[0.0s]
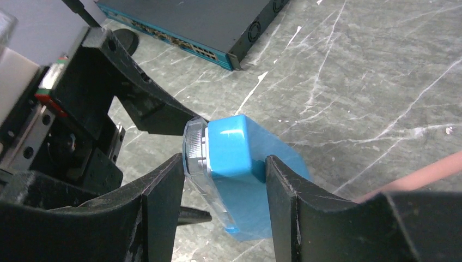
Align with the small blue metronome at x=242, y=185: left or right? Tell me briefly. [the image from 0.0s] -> That's right.
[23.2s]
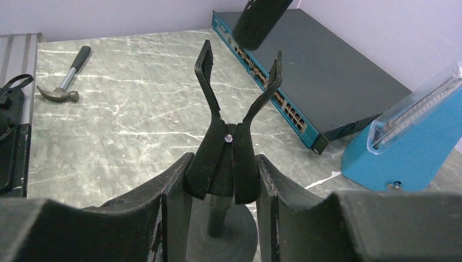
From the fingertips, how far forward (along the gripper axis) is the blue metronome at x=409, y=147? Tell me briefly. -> 0.101 m more.
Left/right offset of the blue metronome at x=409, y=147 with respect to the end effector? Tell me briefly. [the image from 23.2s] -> My estimate is 0.236 m right.
